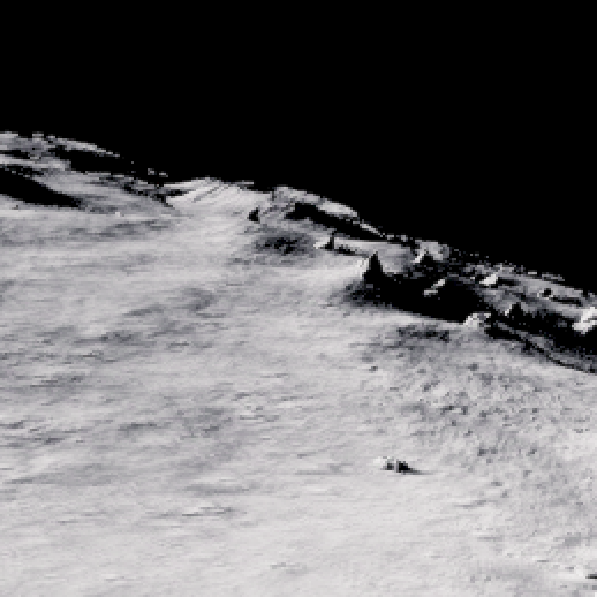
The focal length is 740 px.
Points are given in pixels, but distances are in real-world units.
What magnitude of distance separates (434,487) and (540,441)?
39.3 ft

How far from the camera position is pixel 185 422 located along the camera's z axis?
37.5 meters

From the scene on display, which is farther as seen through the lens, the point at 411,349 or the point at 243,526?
the point at 411,349

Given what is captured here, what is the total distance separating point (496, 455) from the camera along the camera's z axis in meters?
37.5

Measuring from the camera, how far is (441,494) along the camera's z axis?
1184 inches

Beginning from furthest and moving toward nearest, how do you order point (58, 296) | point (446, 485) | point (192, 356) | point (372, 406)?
1. point (58, 296)
2. point (192, 356)
3. point (372, 406)
4. point (446, 485)

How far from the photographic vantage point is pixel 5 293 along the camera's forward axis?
61479 mm

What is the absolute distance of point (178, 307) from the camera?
66631 mm

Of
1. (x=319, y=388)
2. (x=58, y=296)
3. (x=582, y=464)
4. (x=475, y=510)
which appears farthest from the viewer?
(x=58, y=296)

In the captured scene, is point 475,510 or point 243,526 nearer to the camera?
point 243,526

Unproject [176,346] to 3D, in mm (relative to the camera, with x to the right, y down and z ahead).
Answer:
(-8892, 3628, 52809)

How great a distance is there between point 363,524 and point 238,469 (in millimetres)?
7913

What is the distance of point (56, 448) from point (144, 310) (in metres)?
34.4

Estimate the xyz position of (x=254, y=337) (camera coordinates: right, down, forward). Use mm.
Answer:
(-3674, 3394, 59568)

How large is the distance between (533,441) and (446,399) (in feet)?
27.8

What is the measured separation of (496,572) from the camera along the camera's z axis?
19717 mm

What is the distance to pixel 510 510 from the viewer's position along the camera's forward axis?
2849cm

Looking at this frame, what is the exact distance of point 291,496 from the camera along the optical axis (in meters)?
26.7

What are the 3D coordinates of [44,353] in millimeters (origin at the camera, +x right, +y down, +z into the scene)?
(-16112, 3505, 45303)

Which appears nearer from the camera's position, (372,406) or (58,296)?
(372,406)

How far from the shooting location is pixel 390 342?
6700 cm

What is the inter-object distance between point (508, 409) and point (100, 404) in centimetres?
2537

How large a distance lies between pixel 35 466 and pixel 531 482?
21.3 metres
